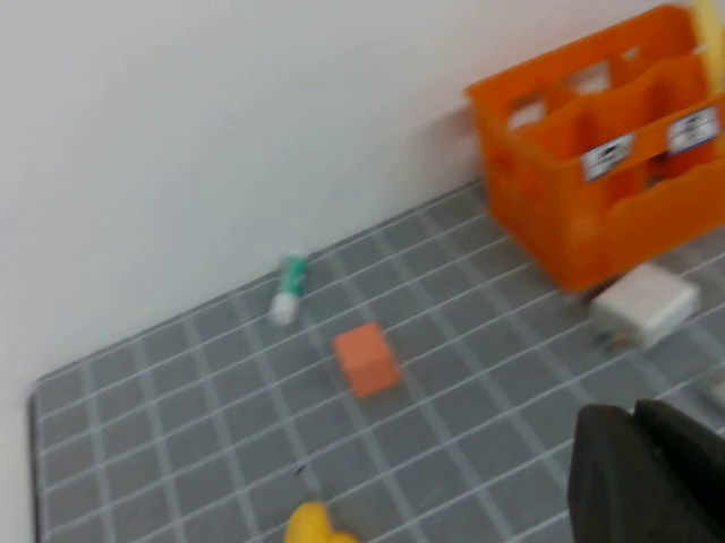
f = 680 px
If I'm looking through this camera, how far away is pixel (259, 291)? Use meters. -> 0.641 m
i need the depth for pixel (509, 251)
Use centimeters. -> 59.7 cm
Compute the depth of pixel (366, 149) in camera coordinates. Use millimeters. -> 613 mm
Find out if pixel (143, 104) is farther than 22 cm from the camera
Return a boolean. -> true
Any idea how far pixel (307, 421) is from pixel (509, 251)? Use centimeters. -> 22.8 cm
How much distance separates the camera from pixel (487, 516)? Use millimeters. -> 434 mm
